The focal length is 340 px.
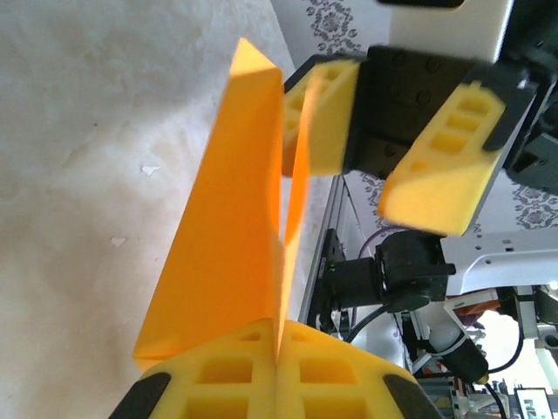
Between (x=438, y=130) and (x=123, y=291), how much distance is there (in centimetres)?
16.2

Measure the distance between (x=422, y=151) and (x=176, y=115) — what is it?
0.611 ft

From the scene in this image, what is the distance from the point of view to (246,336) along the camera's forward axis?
8.2 cm

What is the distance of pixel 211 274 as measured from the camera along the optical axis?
11.7 cm

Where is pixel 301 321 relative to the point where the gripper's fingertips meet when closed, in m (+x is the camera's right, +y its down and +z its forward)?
(0.029, 0.083, 0.275)

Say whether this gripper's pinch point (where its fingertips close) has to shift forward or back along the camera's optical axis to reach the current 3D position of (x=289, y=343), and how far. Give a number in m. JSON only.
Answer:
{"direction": "back", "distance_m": 0.017}

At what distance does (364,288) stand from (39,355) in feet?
1.167

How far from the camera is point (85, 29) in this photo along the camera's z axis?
0.623 feet

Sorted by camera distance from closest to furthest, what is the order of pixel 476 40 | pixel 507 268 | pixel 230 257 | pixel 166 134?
pixel 230 257, pixel 476 40, pixel 166 134, pixel 507 268

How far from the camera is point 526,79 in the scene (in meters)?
0.138

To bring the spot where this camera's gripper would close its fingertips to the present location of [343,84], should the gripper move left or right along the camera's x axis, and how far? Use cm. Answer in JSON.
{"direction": "right", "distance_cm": 3.0}

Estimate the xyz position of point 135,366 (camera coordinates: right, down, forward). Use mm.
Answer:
(-69, 77, 171)

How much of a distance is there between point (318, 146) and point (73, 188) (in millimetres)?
117

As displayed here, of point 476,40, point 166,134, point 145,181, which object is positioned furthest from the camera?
point 166,134

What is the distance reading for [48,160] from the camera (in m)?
0.154

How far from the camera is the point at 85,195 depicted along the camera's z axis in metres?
0.168

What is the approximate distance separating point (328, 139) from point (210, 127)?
156 millimetres

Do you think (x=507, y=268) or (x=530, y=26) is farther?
(x=507, y=268)

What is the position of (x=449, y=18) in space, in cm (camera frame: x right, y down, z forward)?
(7.6, -8.4, 14.7)

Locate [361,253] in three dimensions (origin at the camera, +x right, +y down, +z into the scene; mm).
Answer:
(180, 84, 702)

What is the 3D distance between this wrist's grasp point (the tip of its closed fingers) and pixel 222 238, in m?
0.040

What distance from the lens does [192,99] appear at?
10.69 inches

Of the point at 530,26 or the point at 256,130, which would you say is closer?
the point at 256,130

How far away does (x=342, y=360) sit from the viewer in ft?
0.234

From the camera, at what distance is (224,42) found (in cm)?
34.9

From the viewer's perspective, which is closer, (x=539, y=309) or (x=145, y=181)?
(x=145, y=181)

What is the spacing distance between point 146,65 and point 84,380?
0.191 meters
